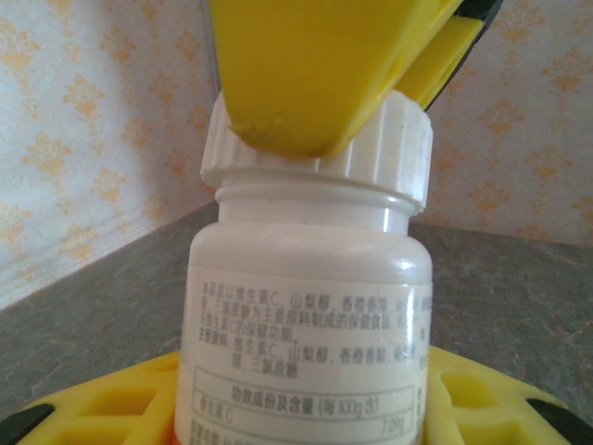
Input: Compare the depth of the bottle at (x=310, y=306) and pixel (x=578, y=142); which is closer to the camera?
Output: the bottle at (x=310, y=306)
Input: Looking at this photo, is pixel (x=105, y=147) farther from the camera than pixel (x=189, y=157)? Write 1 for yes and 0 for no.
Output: 0
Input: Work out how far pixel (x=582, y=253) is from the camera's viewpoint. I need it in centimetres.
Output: 47.2 cm
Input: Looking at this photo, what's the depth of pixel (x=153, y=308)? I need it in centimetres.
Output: 41.8 cm
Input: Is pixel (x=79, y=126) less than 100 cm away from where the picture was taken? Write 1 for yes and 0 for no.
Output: 1
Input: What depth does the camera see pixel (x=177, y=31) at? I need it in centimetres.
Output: 60.6 cm
